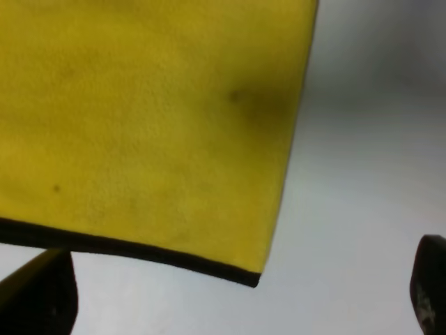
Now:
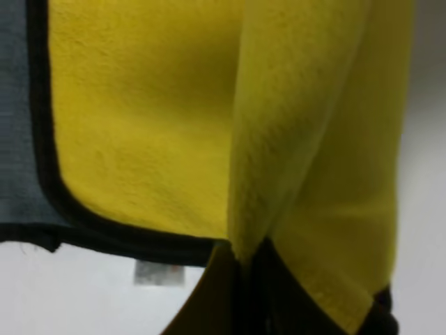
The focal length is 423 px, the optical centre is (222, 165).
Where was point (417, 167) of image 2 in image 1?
[352, 179]
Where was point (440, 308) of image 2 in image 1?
[360, 289]
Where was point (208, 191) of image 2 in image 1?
[207, 173]
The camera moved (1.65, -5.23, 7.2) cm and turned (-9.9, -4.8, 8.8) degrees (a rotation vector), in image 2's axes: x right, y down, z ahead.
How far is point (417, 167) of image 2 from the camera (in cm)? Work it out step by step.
In image 1: (352, 179)
Lens distortion: small
Corrected for the turn = (352, 179) rotated by (9.9, 4.8, -8.8) degrees = (389, 81)
Disparity in y = 81 − 167 = -86 px
Pixels from centre = 81 − 165 = -84 px
Depth = (focal length × move down − pixels from centre × move ahead) / disparity = (423 × (-5.23) − (-84) × 7.2) / (-86) = (-2212.29 − (-604.8)) / (-86) = -1607.49 / (-86) = 18.7 cm
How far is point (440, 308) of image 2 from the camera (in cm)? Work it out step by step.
In image 1: (360, 289)
Lens distortion: small
Corrected for the turn = (360, 289) rotated by (9.9, 4.8, -8.8) degrees = (407, 191)
Disparity in y = 191 − 308 = -117 px
Pixels from centre = 191 − 165 = 26 px
Depth = (focal length × move down − pixels from centre × move ahead) / disparity = (423 × (-5.23) − 26 × 7.2) / (-117) = (-2212.29 − 187.2) / (-117) = -2399.49 / (-117) = 20.5 cm
